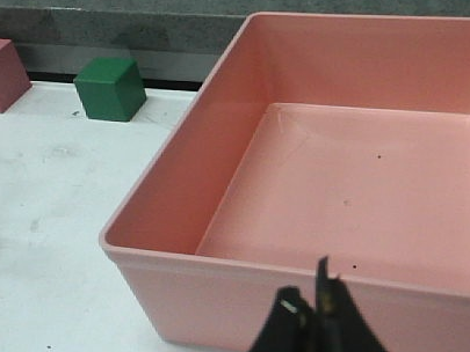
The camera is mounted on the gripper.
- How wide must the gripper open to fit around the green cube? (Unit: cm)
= 6.7
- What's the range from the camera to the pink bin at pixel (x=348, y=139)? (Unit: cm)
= 55.9
